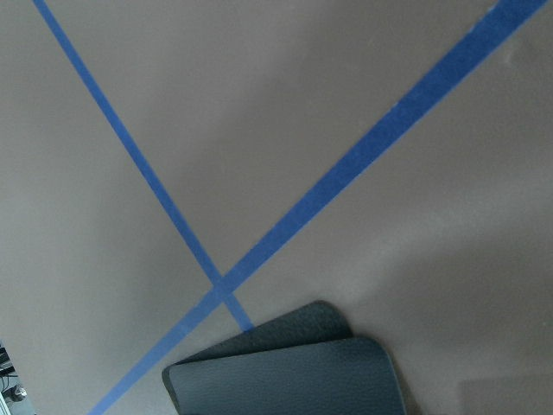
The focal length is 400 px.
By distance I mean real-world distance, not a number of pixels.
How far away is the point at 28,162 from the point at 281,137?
0.27 m

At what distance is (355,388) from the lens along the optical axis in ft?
0.60

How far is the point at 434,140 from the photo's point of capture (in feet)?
0.47

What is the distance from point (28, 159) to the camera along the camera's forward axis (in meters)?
0.34

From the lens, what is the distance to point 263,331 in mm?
216

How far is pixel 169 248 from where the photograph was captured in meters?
0.25

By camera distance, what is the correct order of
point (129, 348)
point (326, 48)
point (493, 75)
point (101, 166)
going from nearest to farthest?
1. point (493, 75)
2. point (326, 48)
3. point (101, 166)
4. point (129, 348)

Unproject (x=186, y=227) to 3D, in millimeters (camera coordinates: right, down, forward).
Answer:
(-54, 13, 236)

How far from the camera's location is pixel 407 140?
0.15m

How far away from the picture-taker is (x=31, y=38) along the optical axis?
0.979 feet

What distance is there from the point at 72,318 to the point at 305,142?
300 mm

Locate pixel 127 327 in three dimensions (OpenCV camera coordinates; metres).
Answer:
(-0.114, 0.092, 0.303)

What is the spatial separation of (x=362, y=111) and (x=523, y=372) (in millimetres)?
113

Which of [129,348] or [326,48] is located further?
[129,348]

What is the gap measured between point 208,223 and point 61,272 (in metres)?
0.21

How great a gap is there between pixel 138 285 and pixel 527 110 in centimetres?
25.1

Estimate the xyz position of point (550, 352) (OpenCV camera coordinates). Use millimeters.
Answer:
(95, 50, 137)

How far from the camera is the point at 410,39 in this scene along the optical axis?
14.2 cm

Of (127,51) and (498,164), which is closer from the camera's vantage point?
(498,164)

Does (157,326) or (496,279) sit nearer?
(496,279)

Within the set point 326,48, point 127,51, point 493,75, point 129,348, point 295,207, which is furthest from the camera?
point 129,348

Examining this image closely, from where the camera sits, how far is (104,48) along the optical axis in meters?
0.25

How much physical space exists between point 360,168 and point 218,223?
9.1 cm
